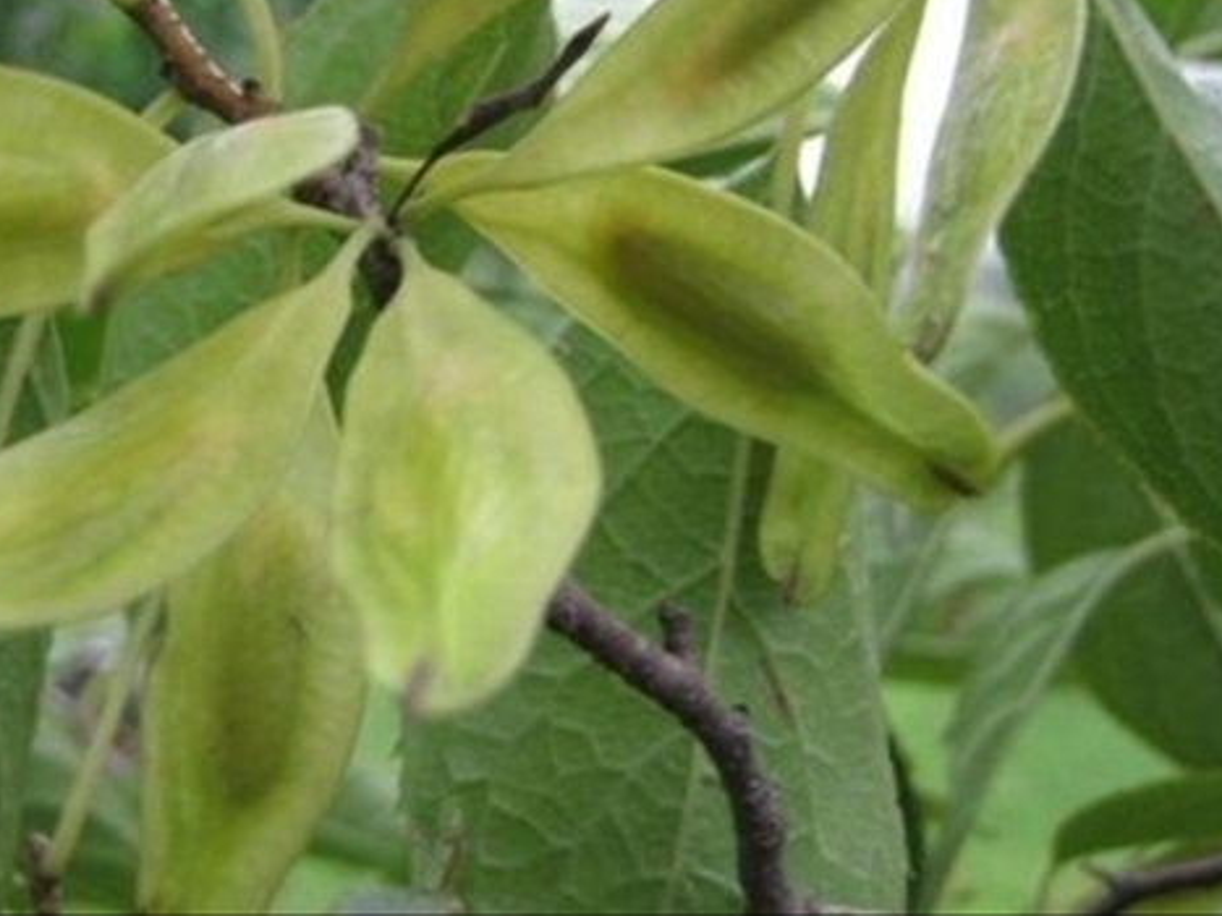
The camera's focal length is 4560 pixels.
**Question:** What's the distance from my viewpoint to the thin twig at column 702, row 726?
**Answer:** Looks like 246 mm.

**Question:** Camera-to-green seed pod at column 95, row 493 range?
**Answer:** I'd estimate 214 mm.

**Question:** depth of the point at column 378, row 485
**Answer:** It's 209 mm away.

